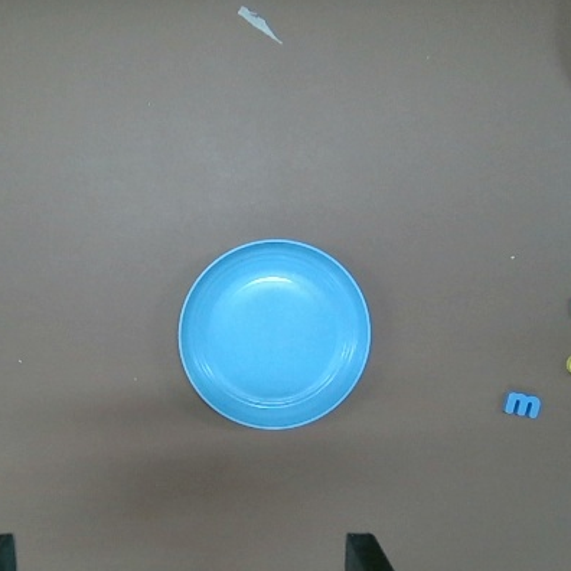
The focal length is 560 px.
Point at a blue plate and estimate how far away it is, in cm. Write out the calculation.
Position in the image: (276, 320)
Edges: (179, 334), (369, 334)
Apparent span = 369 − 179 = 190 px
True span ≈ 19.6 cm
Distance from the camera = focal length × true span / apparent span = 560 × 19.6 / 190 = 57.8 cm
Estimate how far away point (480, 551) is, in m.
0.630
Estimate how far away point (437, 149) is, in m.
0.577
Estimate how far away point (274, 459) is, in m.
0.619
